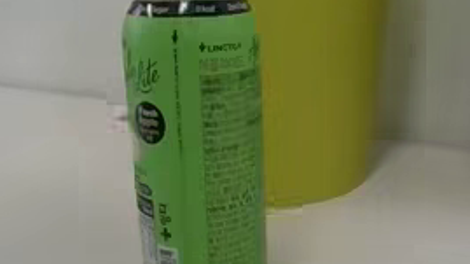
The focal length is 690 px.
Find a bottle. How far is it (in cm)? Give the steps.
Pixel: (194, 100)
Edge pixels: (132, 130), (261, 120)
Apparent size = √((261 − 132)² + (130 − 120)²) = 129 px
Real size ≈ 5.9 cm
Distance from the camera = focal length × real size / apparent size = 690 × 5.9 / 129 = 31.6 cm
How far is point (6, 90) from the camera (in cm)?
84.6
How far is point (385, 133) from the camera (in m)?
0.64
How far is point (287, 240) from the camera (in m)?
0.45
